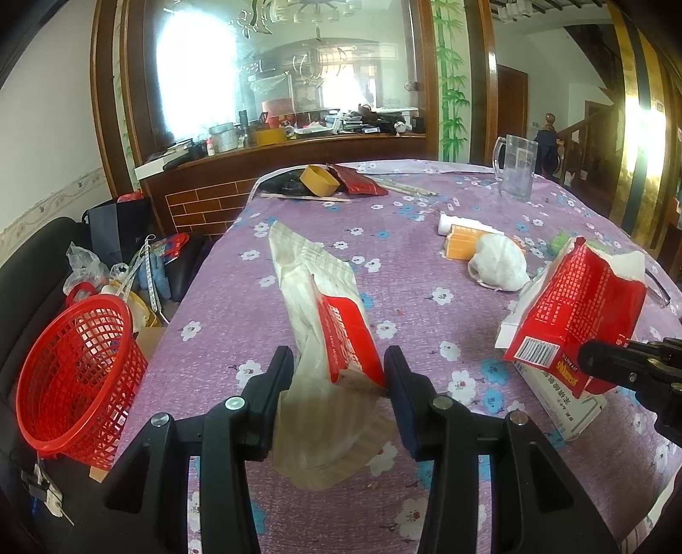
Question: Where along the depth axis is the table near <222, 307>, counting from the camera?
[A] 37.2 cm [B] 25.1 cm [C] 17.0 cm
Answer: [B] 25.1 cm

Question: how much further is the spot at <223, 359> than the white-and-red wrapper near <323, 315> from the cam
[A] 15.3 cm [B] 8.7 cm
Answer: [B] 8.7 cm

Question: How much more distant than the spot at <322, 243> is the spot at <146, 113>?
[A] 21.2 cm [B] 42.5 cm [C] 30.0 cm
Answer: [B] 42.5 cm

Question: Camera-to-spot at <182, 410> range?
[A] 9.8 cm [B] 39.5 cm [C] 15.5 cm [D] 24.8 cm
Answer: [C] 15.5 cm

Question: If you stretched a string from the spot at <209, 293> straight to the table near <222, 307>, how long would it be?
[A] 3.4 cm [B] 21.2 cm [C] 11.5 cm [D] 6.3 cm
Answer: [A] 3.4 cm

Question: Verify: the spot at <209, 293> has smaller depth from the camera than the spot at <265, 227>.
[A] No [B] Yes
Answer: [B] Yes

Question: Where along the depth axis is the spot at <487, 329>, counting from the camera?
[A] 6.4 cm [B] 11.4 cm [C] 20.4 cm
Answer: [C] 20.4 cm

